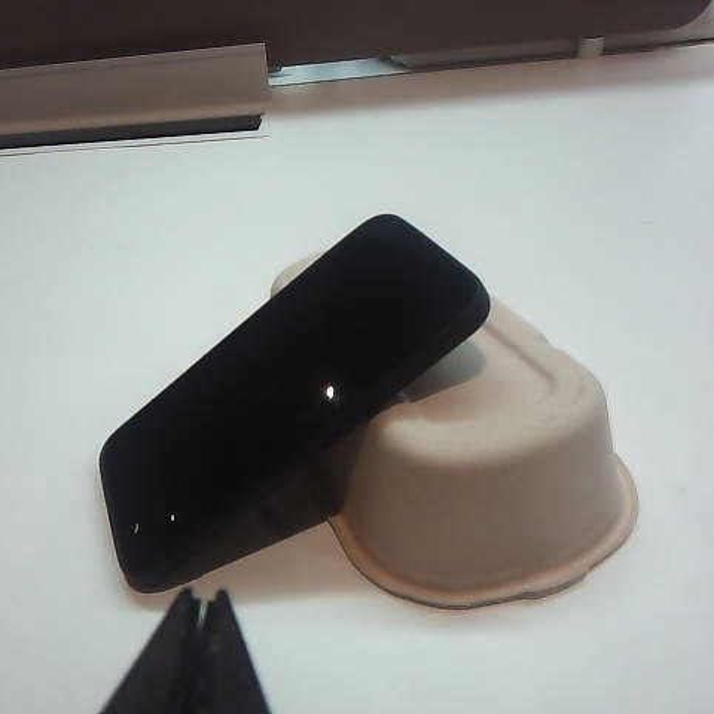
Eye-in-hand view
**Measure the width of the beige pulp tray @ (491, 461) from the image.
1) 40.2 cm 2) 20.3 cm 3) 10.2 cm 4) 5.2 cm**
3) 10.2 cm

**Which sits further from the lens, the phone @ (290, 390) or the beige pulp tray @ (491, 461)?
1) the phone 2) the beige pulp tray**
1) the phone

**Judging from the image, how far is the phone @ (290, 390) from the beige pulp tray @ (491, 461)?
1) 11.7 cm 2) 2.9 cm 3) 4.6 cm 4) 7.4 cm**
4) 7.4 cm

